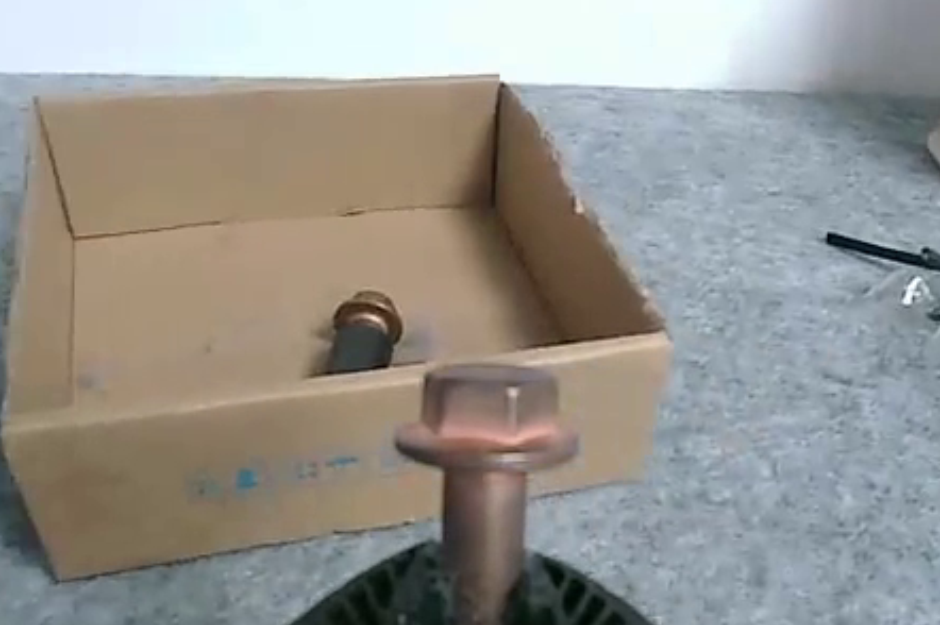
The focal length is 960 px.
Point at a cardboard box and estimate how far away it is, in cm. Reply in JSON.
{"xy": [328, 462], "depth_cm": 22.5}
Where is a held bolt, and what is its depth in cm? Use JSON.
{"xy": [485, 426], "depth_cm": 11.1}
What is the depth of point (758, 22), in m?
0.458
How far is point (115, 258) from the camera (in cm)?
31.6
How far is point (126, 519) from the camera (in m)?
0.218
